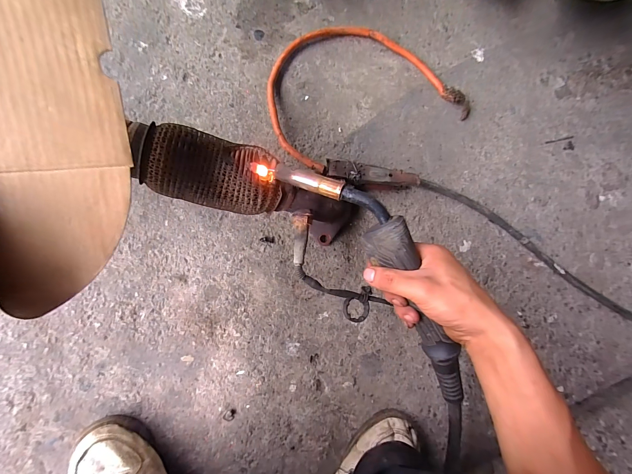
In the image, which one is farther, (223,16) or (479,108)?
(479,108)

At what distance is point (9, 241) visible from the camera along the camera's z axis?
20.5cm

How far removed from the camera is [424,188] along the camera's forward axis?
48.6 centimetres

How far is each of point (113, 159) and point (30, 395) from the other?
1.293ft

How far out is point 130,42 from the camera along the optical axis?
423mm

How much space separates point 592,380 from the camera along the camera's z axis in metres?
0.527

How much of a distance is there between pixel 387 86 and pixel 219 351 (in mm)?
504

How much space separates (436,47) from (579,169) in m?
0.356

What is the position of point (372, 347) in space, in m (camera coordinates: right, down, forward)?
(0.090, 0.177, 0.461)

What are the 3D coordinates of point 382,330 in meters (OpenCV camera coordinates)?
(0.108, 0.151, 0.465)

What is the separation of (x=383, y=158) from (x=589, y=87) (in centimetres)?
45.5

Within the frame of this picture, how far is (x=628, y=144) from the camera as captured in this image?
0.568m

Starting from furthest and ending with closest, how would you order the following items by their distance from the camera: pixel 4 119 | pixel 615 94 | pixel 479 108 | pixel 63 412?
pixel 615 94
pixel 479 108
pixel 63 412
pixel 4 119

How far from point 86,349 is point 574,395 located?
80.2cm

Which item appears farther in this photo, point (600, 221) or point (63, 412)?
point (600, 221)

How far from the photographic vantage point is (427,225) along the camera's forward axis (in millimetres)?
489

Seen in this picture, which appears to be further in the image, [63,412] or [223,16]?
[223,16]

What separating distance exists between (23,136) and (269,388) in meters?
0.401

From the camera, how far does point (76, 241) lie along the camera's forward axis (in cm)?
21.6

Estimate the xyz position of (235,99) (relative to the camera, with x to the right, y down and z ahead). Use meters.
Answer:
(-0.124, -0.212, 0.443)

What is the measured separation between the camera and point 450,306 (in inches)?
10.08

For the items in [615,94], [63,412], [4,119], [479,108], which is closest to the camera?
[4,119]

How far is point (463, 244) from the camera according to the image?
49.8cm
